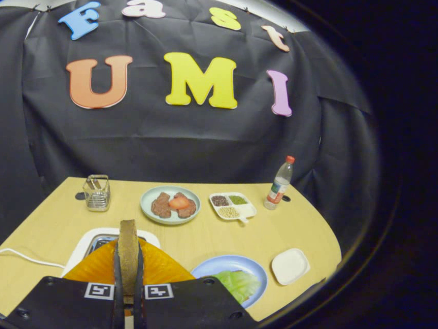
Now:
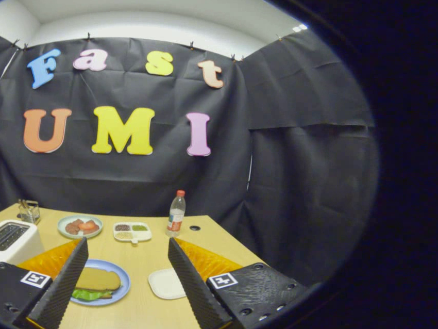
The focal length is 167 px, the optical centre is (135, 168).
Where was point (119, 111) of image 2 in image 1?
[195, 58]
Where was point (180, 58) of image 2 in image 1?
[242, 17]
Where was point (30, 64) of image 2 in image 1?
[62, 19]
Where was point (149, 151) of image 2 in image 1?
[234, 105]
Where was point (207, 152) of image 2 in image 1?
[289, 112]
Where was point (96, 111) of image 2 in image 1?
[166, 56]
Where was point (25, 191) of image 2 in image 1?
[79, 160]
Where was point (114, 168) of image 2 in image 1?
[194, 123]
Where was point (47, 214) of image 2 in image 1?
[116, 188]
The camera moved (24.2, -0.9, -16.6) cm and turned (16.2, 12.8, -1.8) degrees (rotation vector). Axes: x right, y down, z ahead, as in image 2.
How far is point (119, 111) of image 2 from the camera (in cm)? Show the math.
Match in image 1: (195, 58)
Lens distortion: too large to triangulate
Depth by eye: about 92.3 cm
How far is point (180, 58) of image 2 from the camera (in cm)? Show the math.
Match in image 1: (242, 17)
Lens distortion: too large to triangulate
Depth by eye: about 89.5 cm
